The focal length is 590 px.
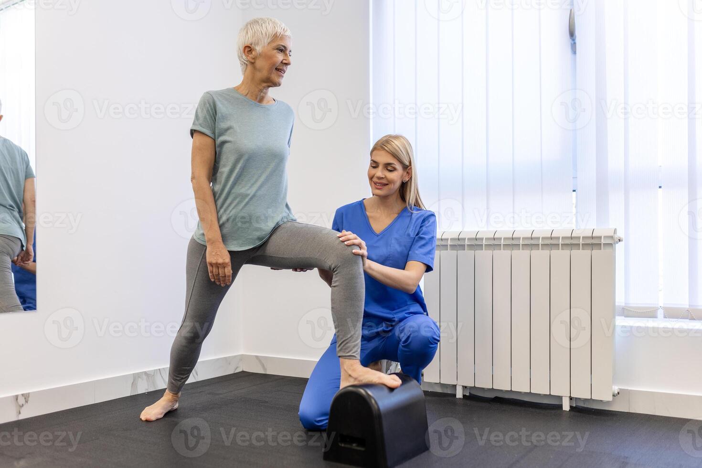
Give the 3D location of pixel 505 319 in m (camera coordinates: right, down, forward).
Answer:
(0.66, 0.37, 2.54)

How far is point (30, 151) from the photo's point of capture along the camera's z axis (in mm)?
2391

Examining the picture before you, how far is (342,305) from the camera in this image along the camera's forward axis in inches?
71.4

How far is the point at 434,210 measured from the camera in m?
2.87

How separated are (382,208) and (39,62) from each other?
153cm

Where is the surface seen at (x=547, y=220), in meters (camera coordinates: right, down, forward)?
(0.87, -0.06, 2.60)

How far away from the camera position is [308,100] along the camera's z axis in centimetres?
331

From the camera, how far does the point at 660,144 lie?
2.38m

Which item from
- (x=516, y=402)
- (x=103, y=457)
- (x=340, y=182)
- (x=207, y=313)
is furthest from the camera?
(x=340, y=182)

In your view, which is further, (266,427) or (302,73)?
(302,73)

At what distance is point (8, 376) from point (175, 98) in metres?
1.52

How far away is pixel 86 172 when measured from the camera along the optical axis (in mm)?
2582

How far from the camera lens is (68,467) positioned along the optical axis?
169cm

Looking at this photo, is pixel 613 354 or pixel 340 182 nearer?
pixel 613 354

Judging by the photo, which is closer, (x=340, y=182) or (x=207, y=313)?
(x=207, y=313)

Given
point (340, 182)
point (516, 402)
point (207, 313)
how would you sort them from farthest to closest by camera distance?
point (340, 182) → point (516, 402) → point (207, 313)

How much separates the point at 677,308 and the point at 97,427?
88.7 inches

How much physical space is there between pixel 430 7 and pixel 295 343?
188cm

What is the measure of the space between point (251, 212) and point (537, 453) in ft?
3.89

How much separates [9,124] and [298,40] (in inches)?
63.4

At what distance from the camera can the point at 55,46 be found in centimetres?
248

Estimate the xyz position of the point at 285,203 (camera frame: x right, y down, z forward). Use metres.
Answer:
(-0.23, -0.11, 2.10)

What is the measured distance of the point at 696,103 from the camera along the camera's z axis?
2.31 metres
